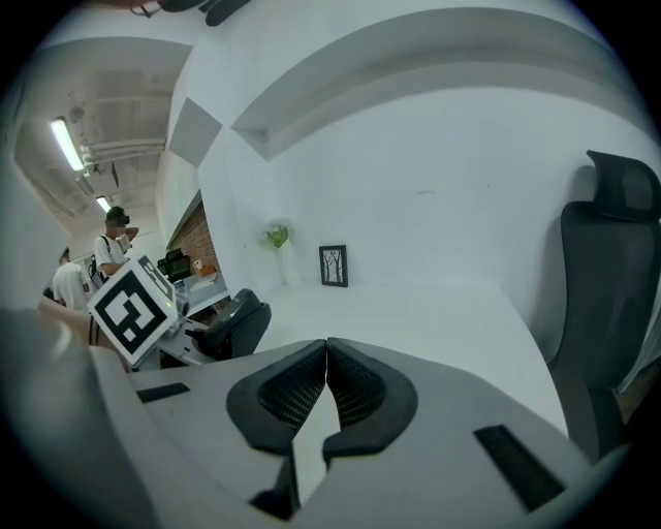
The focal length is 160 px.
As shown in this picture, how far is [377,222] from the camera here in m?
0.453

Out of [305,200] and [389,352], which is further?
[305,200]

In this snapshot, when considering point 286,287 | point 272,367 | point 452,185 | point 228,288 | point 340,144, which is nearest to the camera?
point 272,367

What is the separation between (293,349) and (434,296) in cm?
43.0

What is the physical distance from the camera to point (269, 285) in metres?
0.619

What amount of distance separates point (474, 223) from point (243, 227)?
28.77 inches

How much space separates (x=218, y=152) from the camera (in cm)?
47.7

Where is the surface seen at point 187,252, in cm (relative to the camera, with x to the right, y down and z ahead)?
(-224.8, -14.2, 194.2)

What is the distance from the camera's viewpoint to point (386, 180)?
39.9 centimetres

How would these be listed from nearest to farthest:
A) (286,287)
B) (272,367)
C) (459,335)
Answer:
1. (272,367)
2. (459,335)
3. (286,287)

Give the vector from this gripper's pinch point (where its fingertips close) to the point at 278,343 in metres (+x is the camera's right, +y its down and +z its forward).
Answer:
(-0.114, 0.137, 0.221)

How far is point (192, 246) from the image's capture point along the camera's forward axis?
1653 mm

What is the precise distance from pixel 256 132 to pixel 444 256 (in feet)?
2.818

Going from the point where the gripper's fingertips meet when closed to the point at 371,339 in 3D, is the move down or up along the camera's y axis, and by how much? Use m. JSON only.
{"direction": "down", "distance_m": 0.108}

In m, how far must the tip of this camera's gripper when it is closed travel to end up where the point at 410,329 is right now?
0.276

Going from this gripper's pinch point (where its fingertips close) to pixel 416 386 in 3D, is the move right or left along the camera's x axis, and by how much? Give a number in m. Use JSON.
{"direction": "right", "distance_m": 0.042}

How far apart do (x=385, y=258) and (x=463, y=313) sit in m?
0.264

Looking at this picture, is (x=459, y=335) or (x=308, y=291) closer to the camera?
(x=459, y=335)

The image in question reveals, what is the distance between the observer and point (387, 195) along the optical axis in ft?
1.351

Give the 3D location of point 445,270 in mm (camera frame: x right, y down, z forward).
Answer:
(329, 24, 388)

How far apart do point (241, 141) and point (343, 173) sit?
0.453m

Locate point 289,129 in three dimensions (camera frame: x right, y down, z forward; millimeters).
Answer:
(-159, -512, 489)

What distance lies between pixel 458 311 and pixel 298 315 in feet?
1.359

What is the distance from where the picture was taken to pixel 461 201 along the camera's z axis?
1.040 ft

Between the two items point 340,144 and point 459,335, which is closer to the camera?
point 459,335

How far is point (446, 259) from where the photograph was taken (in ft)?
1.244

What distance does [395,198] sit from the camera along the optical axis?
40.5 centimetres
